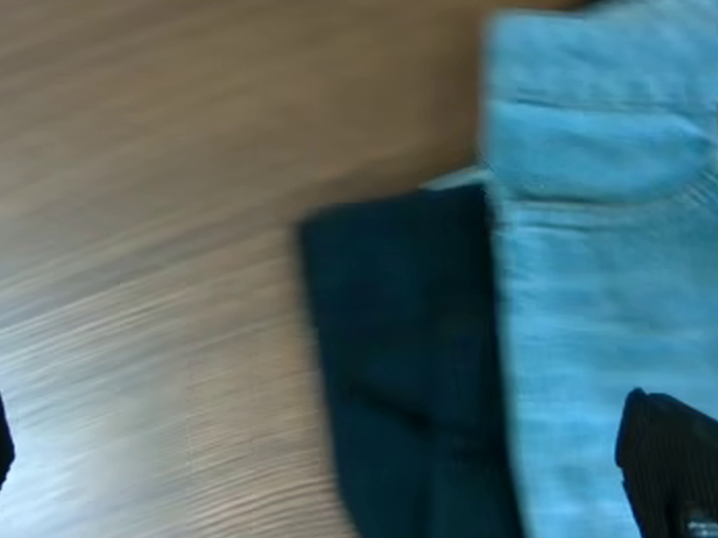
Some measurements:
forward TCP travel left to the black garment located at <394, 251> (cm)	17.2
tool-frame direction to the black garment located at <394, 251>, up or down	down
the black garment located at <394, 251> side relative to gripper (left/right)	right
